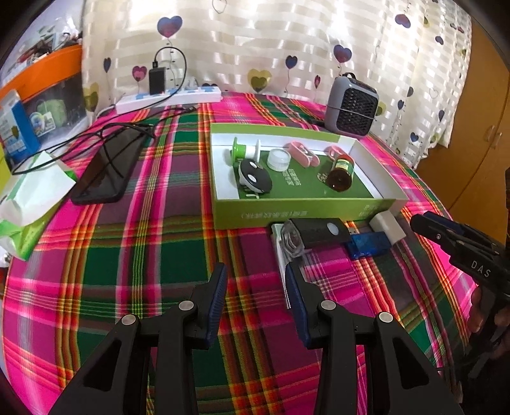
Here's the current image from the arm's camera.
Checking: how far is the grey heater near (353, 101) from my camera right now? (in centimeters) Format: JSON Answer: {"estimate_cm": 30.2}
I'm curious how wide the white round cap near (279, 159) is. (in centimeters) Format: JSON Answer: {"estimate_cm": 2.7}
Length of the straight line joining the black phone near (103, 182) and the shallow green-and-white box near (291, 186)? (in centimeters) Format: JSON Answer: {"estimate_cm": 21.7}
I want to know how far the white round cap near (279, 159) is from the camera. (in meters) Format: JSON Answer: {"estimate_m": 0.223}
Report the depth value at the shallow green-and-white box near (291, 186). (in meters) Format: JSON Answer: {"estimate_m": 0.218}
